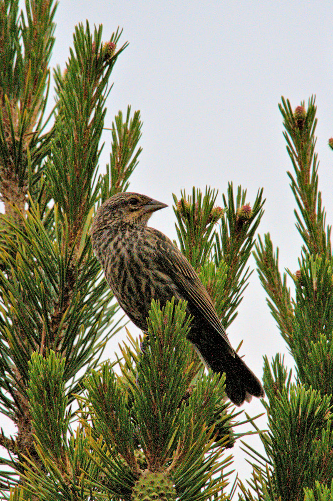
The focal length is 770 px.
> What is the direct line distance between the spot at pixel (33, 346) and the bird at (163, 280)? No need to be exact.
12 cm.
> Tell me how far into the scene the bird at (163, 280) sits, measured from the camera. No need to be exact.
50 cm.
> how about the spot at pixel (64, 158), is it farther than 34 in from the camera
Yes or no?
No.
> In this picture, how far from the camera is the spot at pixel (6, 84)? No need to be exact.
48 cm.
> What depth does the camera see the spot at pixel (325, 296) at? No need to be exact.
38 cm.
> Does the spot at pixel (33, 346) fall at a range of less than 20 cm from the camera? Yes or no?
No.
